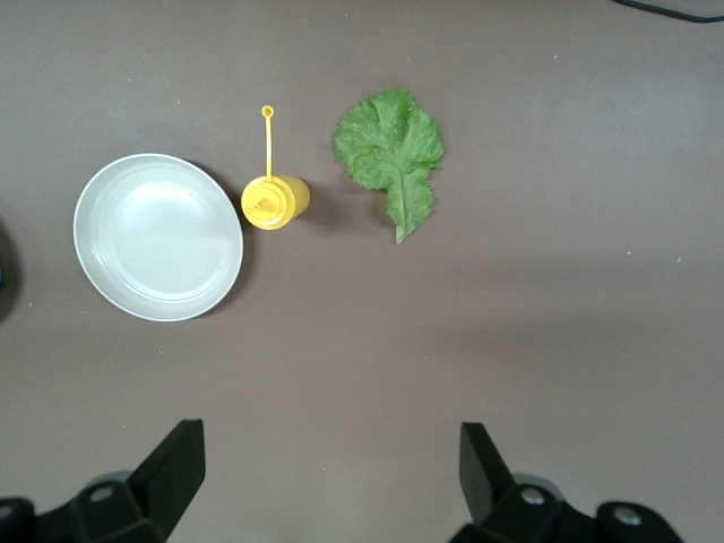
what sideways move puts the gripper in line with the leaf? Right by 4.1 centimetres.
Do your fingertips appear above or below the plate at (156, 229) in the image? Below.
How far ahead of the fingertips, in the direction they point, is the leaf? Roughly 35.5 centimetres.
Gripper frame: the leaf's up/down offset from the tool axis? Up by 16.9 centimetres.
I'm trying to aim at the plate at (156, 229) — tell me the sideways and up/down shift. Left by 23.6 centimetres, up by 7.1 centimetres.
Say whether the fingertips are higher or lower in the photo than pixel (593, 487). Higher.
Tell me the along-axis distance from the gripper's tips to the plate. Roughly 37.4 centimetres.
